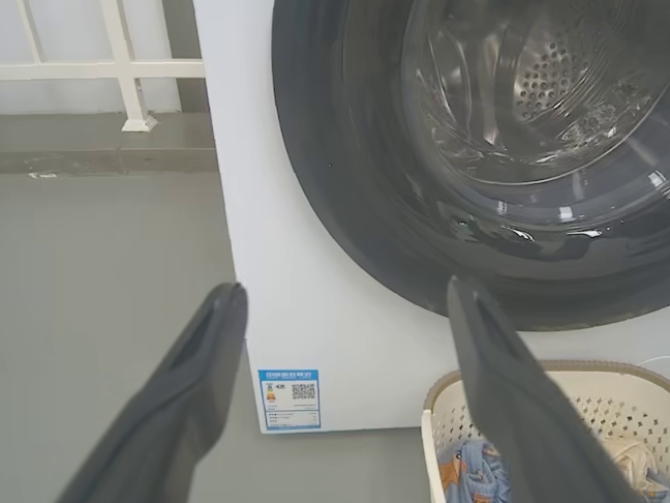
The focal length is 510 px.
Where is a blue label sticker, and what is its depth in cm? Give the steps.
Pixel: (290, 397)
Opposite edges: (262, 401), (319, 398)
Size in pixels = sqrt((319 - 262)^2 + (401 - 398)^2) = 57 px
Real size: about 6.1 cm
Distance from the camera = focal length * real size / size in pixels = 510 * 6.1 / 57 = 54.6 cm
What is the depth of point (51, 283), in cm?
82.3
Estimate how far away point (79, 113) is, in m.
1.167
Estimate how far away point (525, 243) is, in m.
0.452
